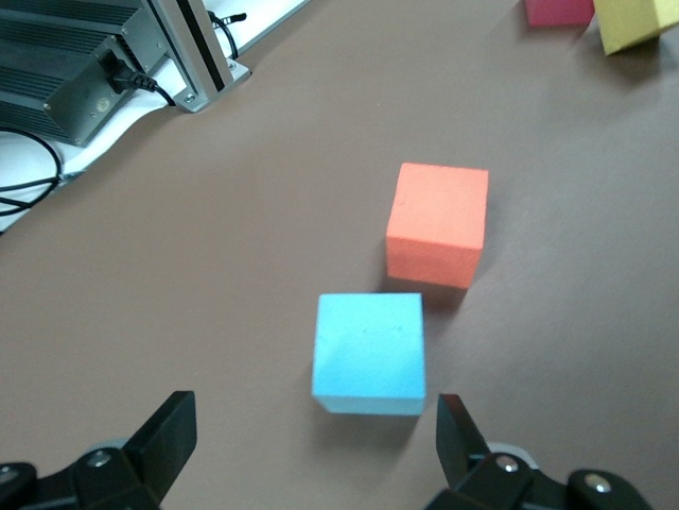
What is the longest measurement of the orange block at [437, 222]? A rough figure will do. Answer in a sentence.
The physical length of the orange block at [437, 222] comes to roughly 8 cm.

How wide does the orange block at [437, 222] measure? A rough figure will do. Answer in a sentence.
Side to side, the width of the orange block at [437, 222] is about 6 cm.

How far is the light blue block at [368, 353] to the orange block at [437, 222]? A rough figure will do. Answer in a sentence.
The orange block at [437, 222] lies at a distance from the light blue block at [368, 353] of about 10 cm.

